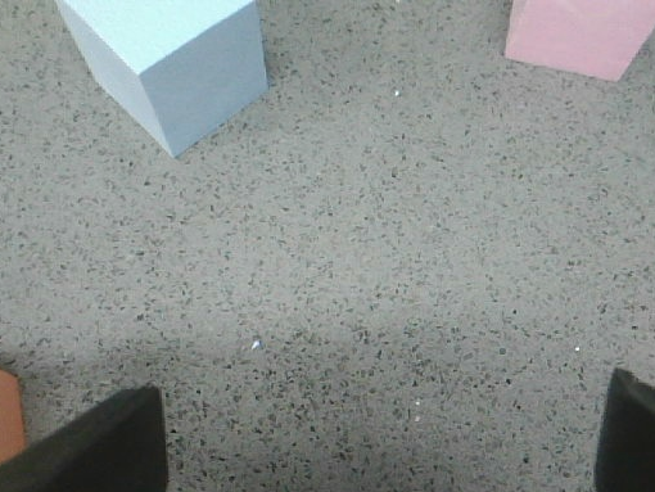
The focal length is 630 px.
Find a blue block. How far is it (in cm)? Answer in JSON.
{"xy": [180, 63], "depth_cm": 25.8}
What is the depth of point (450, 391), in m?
0.271
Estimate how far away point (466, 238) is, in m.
0.299
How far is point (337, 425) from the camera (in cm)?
26.2
